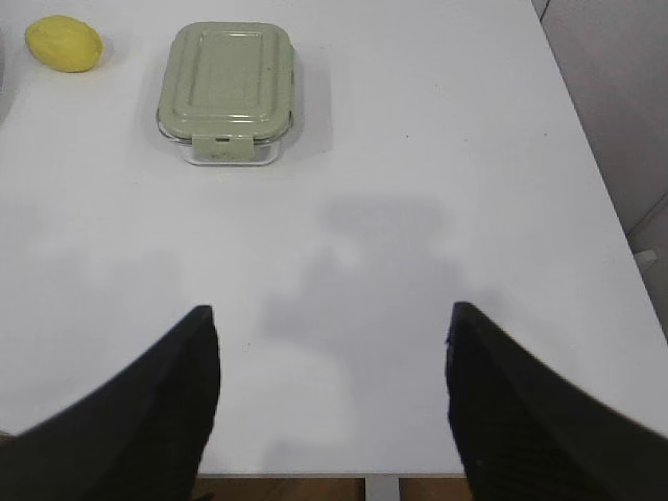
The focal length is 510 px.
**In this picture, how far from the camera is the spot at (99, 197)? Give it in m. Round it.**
0.42m

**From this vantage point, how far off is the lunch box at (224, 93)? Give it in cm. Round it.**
42cm

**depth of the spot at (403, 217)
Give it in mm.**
431mm

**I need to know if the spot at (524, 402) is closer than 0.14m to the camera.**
Yes

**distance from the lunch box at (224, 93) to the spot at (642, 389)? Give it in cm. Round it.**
38cm

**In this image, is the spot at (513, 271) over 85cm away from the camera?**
No

